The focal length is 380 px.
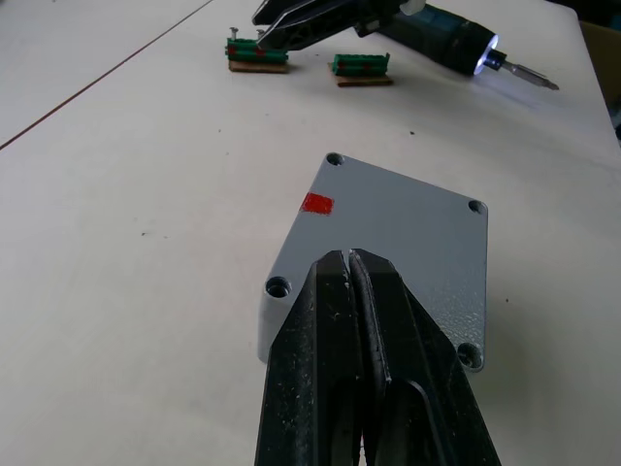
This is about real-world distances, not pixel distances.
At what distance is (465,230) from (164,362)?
12.9 centimetres

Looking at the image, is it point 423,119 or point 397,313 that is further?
point 423,119

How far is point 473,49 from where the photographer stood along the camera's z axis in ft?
1.040

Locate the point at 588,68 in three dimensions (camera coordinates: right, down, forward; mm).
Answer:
(291, -171, 397)

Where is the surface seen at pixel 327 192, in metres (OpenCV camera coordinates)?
(0.006, -0.015, 0.145)

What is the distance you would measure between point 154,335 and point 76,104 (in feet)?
0.558

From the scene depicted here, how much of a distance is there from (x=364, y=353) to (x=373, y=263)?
0.023 m

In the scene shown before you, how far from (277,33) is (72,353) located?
229 mm

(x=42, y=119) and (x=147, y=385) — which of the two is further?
(x=42, y=119)

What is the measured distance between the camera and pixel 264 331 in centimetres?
12.9

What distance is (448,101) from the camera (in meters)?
0.311

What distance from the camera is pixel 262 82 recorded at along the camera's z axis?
28.5cm

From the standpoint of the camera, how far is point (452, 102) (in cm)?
31.1

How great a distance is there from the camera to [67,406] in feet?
0.449

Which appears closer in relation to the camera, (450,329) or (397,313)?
(397,313)

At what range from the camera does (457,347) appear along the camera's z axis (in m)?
0.114

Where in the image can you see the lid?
(393, 252)

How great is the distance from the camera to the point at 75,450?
0.130 m
